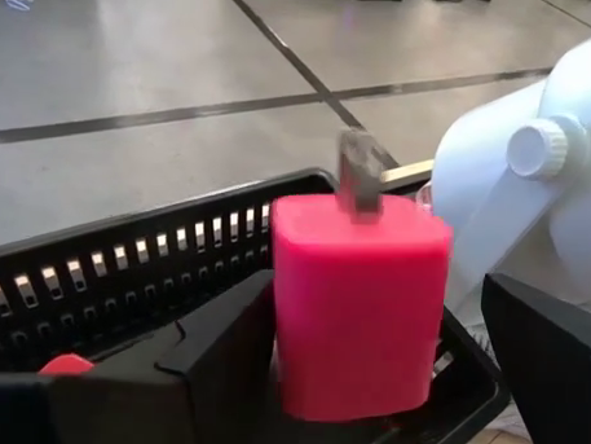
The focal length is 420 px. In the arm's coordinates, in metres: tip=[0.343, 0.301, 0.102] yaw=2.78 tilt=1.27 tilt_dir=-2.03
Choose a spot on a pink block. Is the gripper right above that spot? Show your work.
Pink block: pixel (360, 313)
Spot straight below the gripper: (381, 297)
Offset right in the picture: about -0.011 m
Offset up in the picture: about -0.018 m
Picture right, in the arm's axes = (cos(yaw), sin(yaw)) = (cos(2.78), sin(2.78)) = (-0.935, 0.354)
Picture up, in the arm's axes = (-sin(yaw), cos(yaw)) = (-0.354, -0.935)
Move = offset right * picture right + offset up * picture up = -0.011 * (-0.935, 0.354) + (-0.018) * (-0.354, -0.935) = (0.017, 0.013) m
Goal = tip + move = (0.343, 0.301) + (0.017, 0.013) = (0.360, 0.314) m
Length of the move = sqrt(0.017^2 + 0.013^2) = 0.021 m
Lined up (within 0.02 m)? 0.021 >= 0.02, so no
